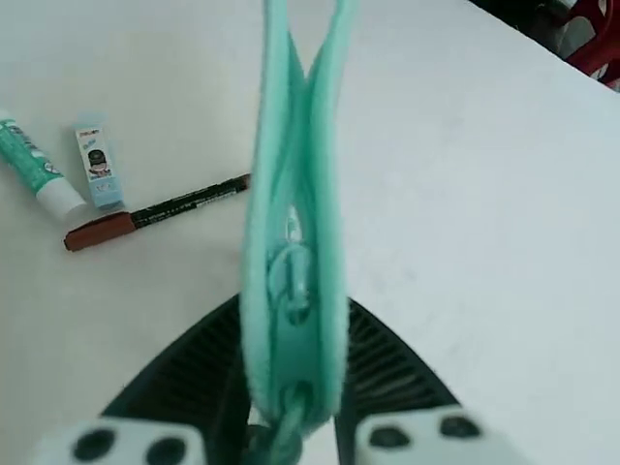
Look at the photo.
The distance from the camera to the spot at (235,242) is 0.293 meters.
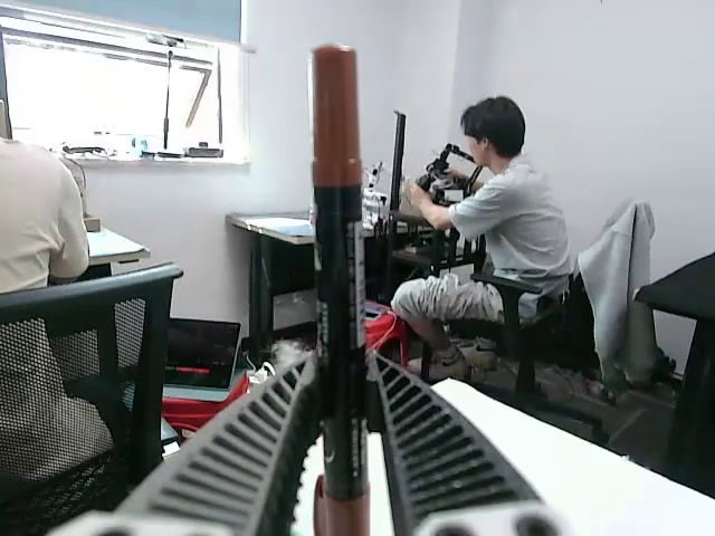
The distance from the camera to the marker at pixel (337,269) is 0.113 meters.
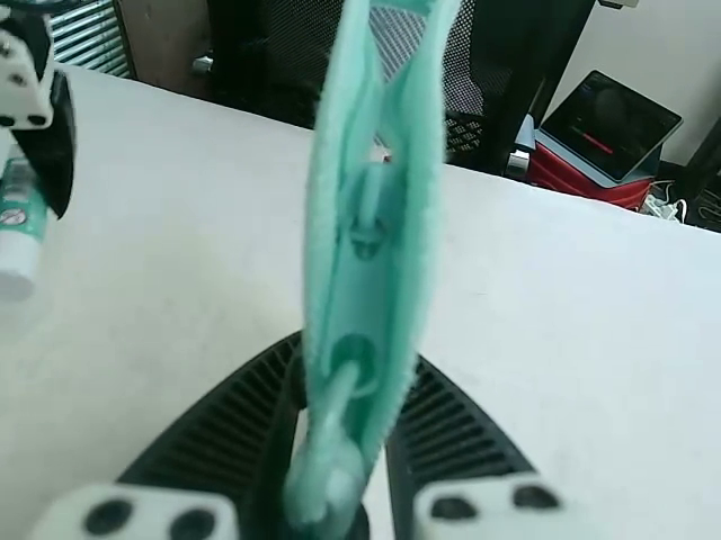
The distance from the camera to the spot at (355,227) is 0.089 meters.
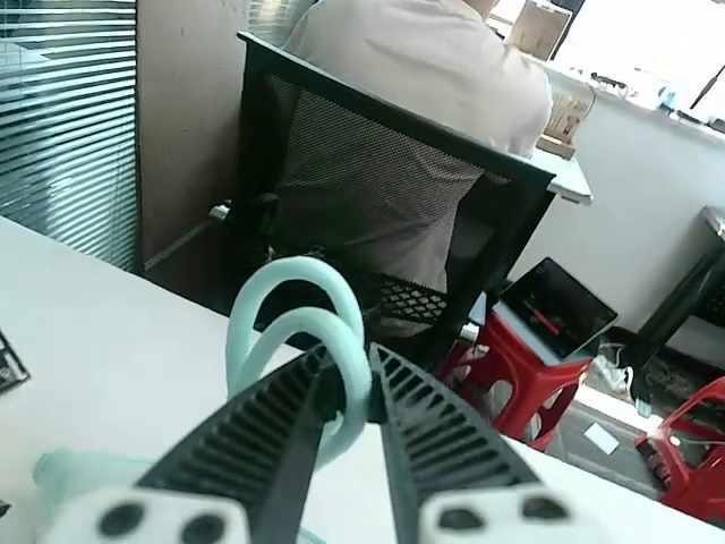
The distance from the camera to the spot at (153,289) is 0.606 meters.
